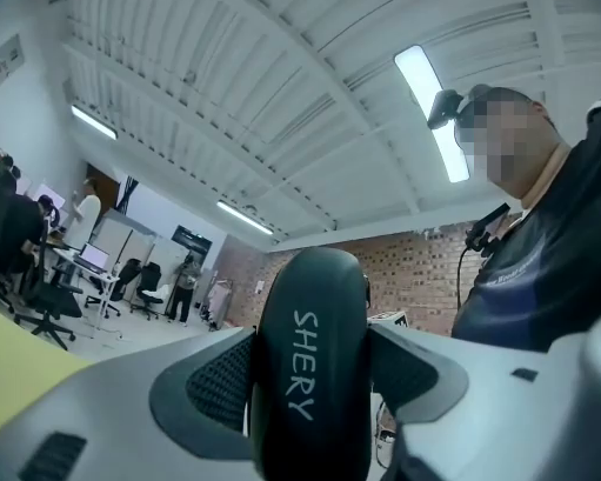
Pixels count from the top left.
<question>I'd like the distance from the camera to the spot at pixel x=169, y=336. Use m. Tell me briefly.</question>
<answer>Around 2.60m.</answer>
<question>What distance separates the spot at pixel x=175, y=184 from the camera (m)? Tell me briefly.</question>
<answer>The spot at pixel x=175, y=184 sits about 3.18m away.</answer>
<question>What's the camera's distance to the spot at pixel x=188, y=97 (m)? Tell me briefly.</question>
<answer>Around 1.58m.</answer>
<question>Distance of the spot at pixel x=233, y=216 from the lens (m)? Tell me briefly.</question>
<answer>Approximately 3.93m.</answer>
